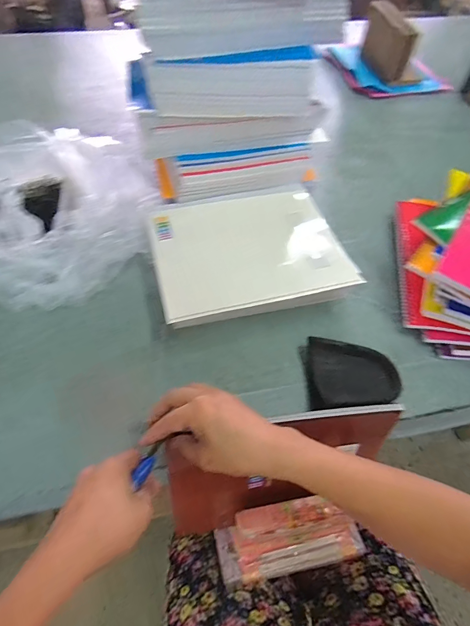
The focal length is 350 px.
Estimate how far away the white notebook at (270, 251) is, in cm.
48.3
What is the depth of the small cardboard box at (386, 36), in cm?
91.2
